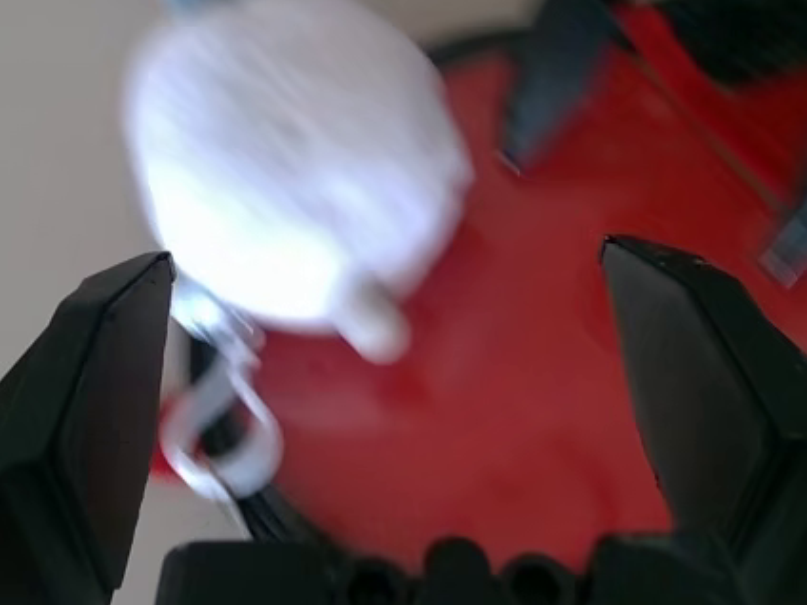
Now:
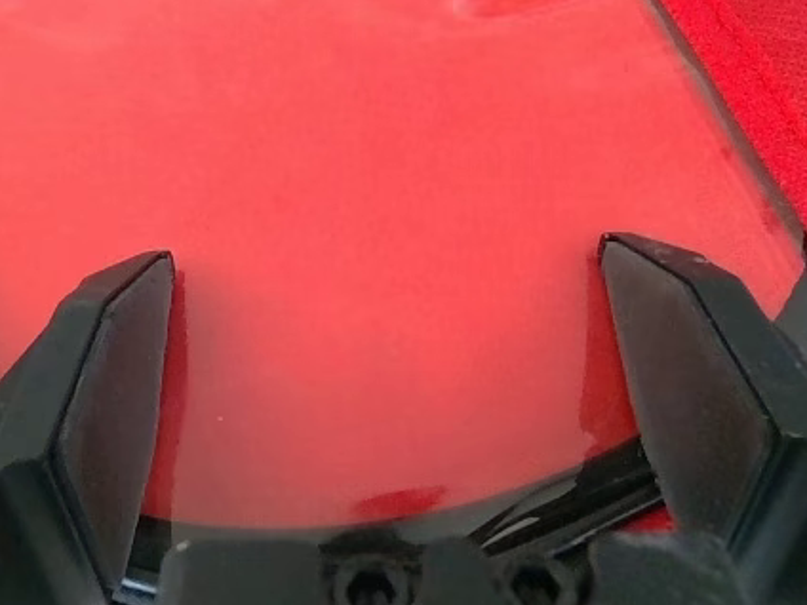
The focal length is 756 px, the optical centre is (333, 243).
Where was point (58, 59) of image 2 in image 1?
hidden
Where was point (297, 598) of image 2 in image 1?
on the gripper
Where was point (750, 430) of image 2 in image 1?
on the gripper
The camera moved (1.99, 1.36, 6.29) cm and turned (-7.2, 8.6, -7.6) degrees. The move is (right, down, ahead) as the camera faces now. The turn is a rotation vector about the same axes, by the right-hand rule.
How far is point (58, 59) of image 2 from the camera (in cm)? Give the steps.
Match in image 1: hidden, so can't triangulate
Estimated depth ≈ 16.1 cm
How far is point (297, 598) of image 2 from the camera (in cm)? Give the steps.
Match in image 1: it moves with the camera, so can't triangulate
Estimated depth ≈ 6.0 cm
